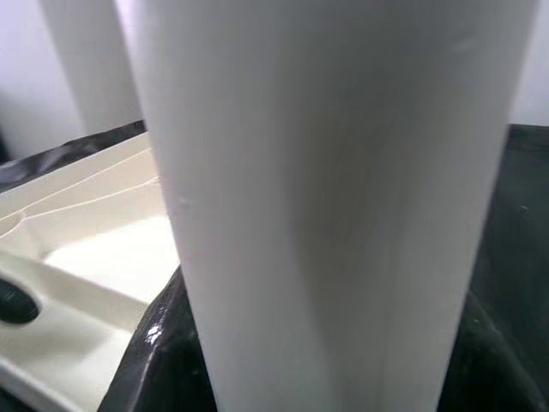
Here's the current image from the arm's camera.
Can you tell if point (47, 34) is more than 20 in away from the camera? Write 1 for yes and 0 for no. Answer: 1
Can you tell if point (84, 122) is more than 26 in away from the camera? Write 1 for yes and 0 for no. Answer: 1
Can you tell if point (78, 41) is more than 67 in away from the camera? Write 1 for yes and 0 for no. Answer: 0
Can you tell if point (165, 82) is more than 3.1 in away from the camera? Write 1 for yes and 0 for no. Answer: 0
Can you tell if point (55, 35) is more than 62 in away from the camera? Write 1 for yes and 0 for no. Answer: 0
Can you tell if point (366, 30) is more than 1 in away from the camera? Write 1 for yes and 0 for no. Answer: 1
